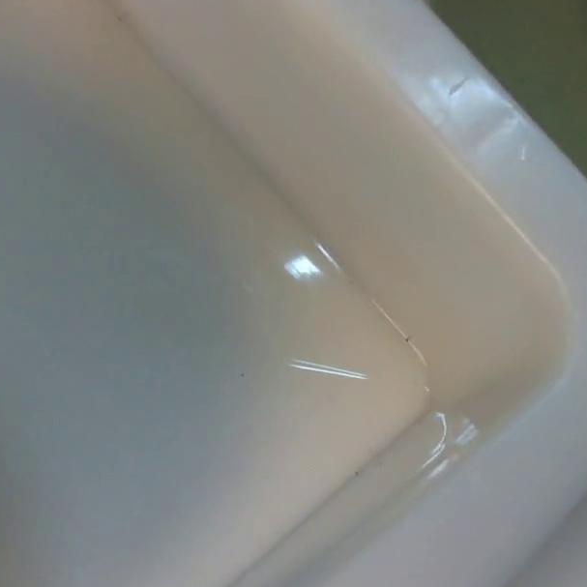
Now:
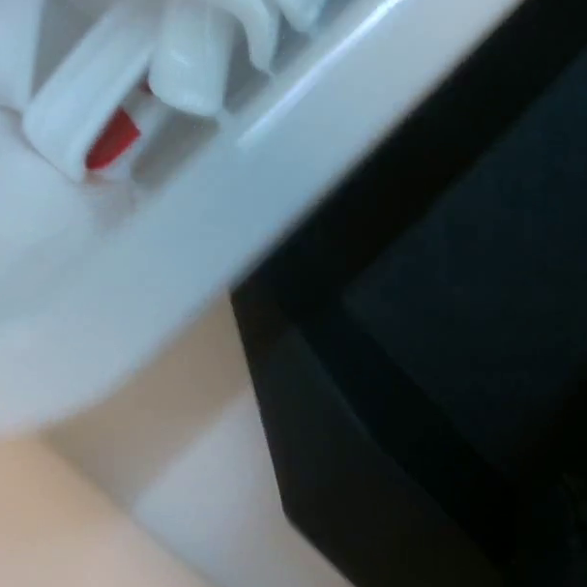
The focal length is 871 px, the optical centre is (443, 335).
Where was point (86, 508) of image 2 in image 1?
[124, 66]
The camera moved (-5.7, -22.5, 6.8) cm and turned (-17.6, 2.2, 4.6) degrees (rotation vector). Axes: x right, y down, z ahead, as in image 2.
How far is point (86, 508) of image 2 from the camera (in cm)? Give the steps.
In image 1: (124, 66)
Lens distortion: small
Corrected for the turn = (124, 66) rotated by (17.6, -2.2, -4.6) degrees = (-5, -242)
Shift in y = -242 - 508 = -750 px
Pixels from centre = -242 - 335 = -577 px
Depth = (focal length · move down - pixels from centre · move ahead) / shift = (871 · (-22.5) - (-577) · 6.8) / (-750) = (-19597.5 - (-3923.6)) / (-750) = -15673.9 / (-750) = 20.9 cm
